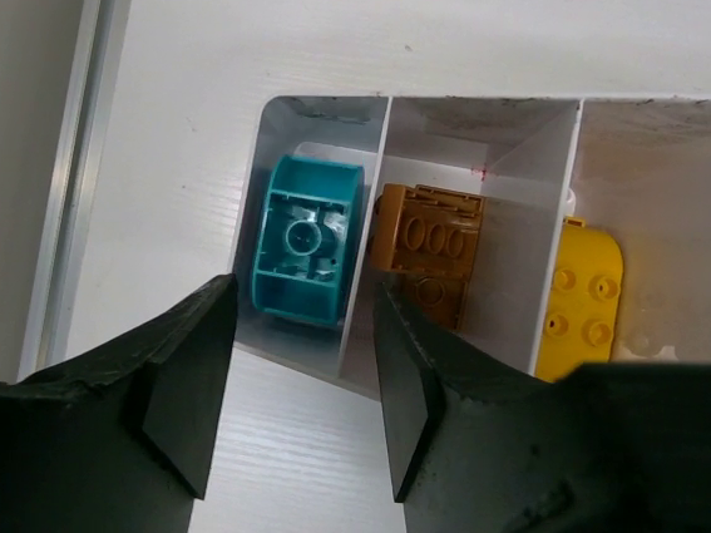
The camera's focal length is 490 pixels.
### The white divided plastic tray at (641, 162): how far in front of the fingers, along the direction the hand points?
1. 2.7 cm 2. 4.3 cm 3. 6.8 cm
2. 4.3 cm

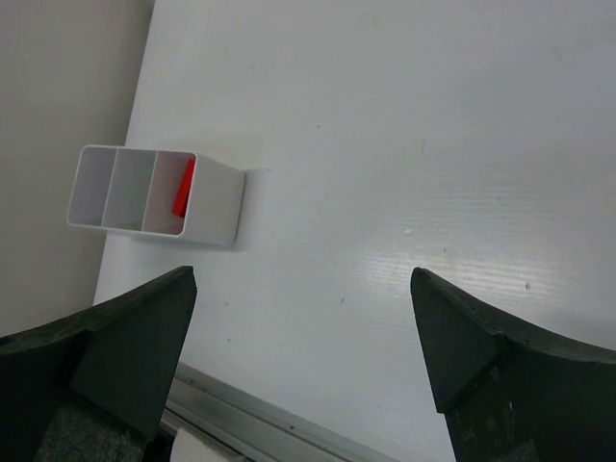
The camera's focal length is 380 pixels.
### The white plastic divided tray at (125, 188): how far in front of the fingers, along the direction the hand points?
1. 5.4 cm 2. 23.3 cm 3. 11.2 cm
2. 23.3 cm

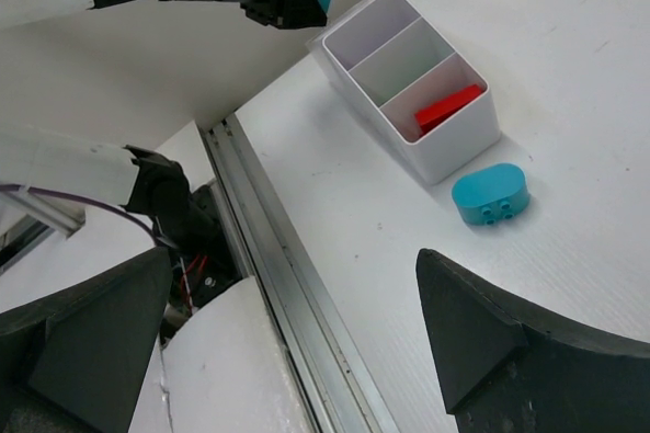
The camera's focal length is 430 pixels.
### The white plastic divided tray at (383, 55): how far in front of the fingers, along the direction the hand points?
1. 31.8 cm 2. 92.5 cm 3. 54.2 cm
1. 31.8 cm

